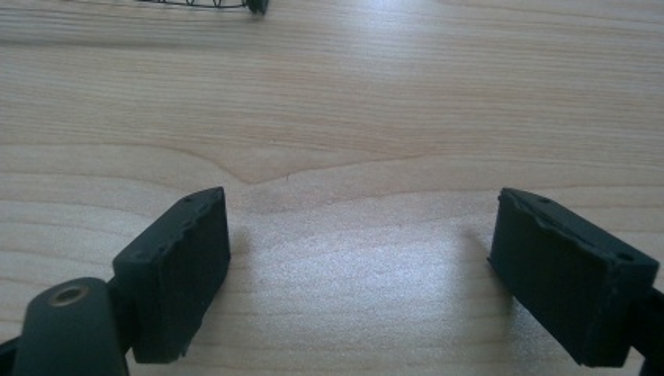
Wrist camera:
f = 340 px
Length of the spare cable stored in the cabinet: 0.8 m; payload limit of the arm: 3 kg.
**Question:** How far is the surface at [365, 19] from me, looking through this camera in cm?
**Answer:** I'd say 16.8 cm.

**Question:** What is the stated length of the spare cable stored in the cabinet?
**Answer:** The stated length of the spare cable is 0.8 m.

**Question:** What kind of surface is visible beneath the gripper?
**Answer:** The surface is light-coloured with a wood-grain pattern.

**Question:** Depth of the wooden table at [353, 101] from the viewer in cm?
**Answer:** Around 14.3 cm.

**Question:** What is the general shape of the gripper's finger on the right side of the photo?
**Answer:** The finger on the right is roughly a rectangular block.

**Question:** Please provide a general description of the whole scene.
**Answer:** Two dark gripper fingers extend into the view from the lower left and lower right, with an open gap between them. Beneath them is a pale wood-grain surface with soft reflections of light. Part of a dark, wire-like object is visible at the top edge, towards the left.

